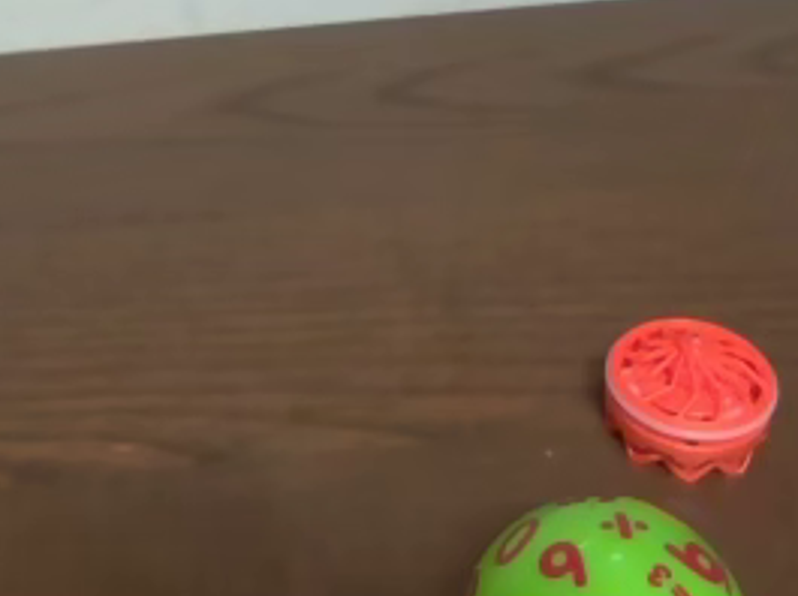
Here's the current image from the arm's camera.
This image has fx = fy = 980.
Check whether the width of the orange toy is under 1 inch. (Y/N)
N
